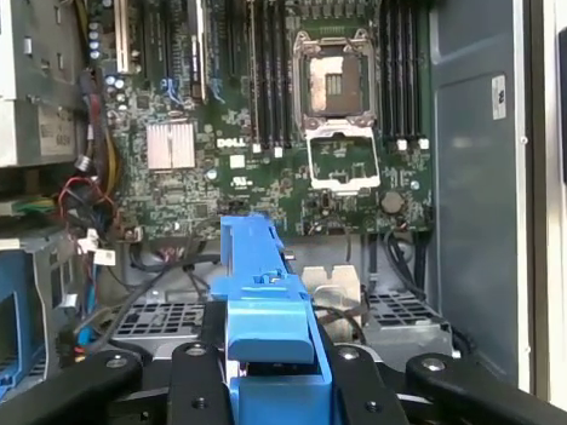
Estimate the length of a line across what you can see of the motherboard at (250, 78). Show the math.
Actual size ≈ 30.7 cm
Edge pixels: (105, 84), (428, 71)
Size in the image = √((428 - 105)² + (84 - 71)²) = 323 px
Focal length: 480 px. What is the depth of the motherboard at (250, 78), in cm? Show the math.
Distance from the camera = focal length · actual size / size in the image = 480 · 30.7 / 323 = 45.6 cm
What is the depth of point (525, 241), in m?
0.309
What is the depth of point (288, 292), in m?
0.120
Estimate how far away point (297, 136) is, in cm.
45.4
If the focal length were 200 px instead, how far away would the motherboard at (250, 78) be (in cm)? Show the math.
Distance from the camera = focal length · actual size / size in the image = 200 · 30.7 / 323 = 19.0 cm
